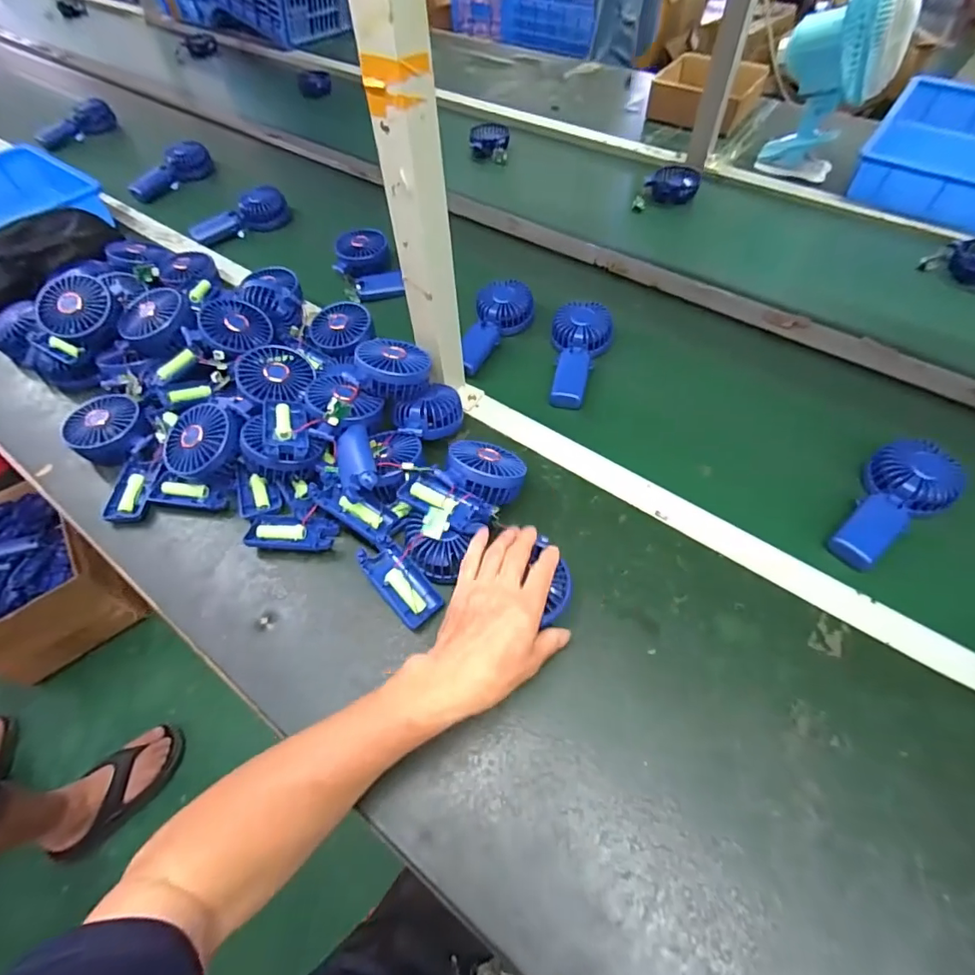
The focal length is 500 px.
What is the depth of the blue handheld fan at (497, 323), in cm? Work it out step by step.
Endpoints: (462, 355), (531, 292)
Physical size: about 13.8 cm
Size in pixels = sqrt((531 - 462)^2 + (355 - 292)^2) = 93 px
Depth = focal length * physical size / size in pixels = 500 * 13.8 / 93 = 74.2 cm
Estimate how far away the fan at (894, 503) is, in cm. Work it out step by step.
Endpoints: (827, 549), (949, 454)
Physical size: about 17.0 cm
Size in pixels = sqrt((949 - 827)^2 + (549 - 454)^2) = 155 px
Depth = focal length * physical size / size in pixels = 500 * 17.0 / 155 = 54.8 cm
